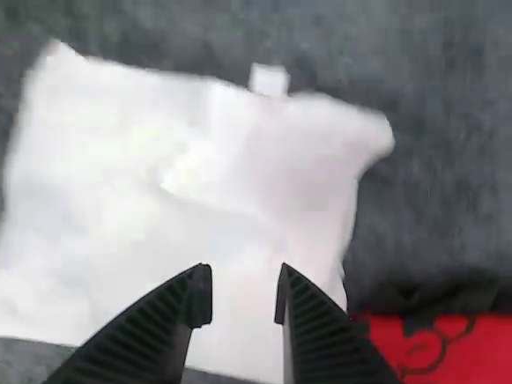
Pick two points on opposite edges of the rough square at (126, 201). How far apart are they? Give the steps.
Real size ≈ 17.7 cm
Edge pixels: (3, 181), (349, 239)
Size in the image = √((349 - 3)² + (239 - 181)²) = 351 px
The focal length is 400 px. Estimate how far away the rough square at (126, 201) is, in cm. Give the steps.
Distance = focal length × real size / size in the image = 400 × 17.7 / 351 = 20.2 cm
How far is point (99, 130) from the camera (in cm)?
19.1
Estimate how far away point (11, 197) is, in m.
0.195
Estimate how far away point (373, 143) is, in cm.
20.4
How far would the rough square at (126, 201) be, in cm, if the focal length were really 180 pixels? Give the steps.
Distance = focal length × real size / size in the image = 180 × 17.7 / 351 = 9.1 cm
